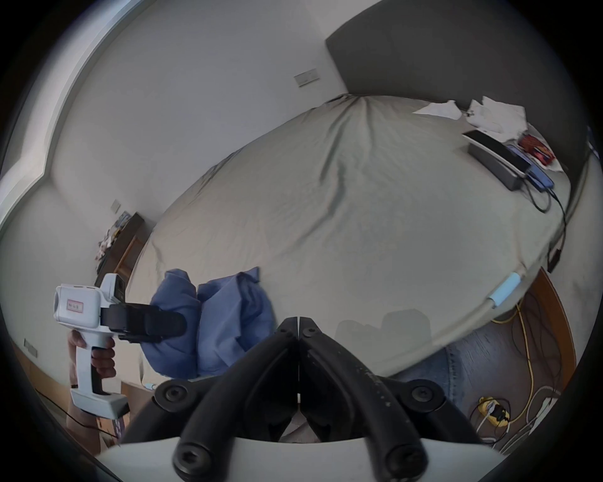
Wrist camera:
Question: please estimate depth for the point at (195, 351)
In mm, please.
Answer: Around 199 millimetres

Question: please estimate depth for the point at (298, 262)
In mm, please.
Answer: Around 276 millimetres

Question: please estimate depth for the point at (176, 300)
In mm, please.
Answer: Around 217 millimetres

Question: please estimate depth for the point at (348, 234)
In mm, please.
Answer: Around 265 millimetres

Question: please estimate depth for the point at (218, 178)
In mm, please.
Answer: Around 926 millimetres

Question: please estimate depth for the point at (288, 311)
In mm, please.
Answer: Around 230 millimetres

